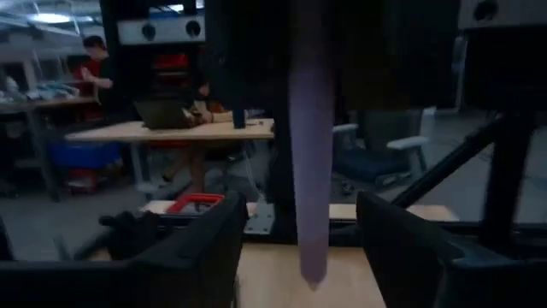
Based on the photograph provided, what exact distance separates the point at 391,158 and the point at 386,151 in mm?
173

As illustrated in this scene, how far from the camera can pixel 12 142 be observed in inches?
113.32

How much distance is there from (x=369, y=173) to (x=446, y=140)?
2.823 meters

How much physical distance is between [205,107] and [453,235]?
7.941 feet

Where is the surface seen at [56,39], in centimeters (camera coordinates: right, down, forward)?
(-302.7, -161.4, 378.8)

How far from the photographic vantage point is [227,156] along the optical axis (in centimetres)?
252.4

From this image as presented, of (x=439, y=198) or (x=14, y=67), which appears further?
(x=14, y=67)

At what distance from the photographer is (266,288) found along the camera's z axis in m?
0.410

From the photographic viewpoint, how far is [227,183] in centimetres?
269.7

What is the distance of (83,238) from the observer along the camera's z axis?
6.647ft

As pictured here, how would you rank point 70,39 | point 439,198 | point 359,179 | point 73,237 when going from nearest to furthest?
point 359,179 → point 73,237 → point 439,198 → point 70,39

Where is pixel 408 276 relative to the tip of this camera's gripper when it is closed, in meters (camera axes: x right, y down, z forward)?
(0.025, 0.013, -0.037)

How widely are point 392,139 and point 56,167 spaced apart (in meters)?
3.221

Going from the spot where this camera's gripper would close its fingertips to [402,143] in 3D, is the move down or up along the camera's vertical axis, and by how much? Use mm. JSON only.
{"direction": "up", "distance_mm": 91}

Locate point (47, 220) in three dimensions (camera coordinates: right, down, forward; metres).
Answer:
(-1.954, 0.547, 2.344)

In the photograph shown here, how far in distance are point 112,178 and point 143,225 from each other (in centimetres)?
312.8

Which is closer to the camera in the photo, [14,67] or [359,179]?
[359,179]

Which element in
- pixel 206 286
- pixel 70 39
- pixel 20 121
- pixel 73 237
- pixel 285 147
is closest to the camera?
pixel 206 286

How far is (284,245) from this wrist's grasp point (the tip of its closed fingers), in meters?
0.430

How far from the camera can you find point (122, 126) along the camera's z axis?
91.74 inches

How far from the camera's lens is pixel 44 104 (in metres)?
2.887

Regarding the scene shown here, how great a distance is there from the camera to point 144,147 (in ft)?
7.731

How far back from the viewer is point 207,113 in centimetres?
229.4

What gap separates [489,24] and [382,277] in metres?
0.098

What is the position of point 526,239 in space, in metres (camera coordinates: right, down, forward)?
(0.416, 0.139, 0.455)

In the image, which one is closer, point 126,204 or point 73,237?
point 73,237

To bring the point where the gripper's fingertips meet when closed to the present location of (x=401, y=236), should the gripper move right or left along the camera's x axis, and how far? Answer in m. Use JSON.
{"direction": "right", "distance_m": 0.024}
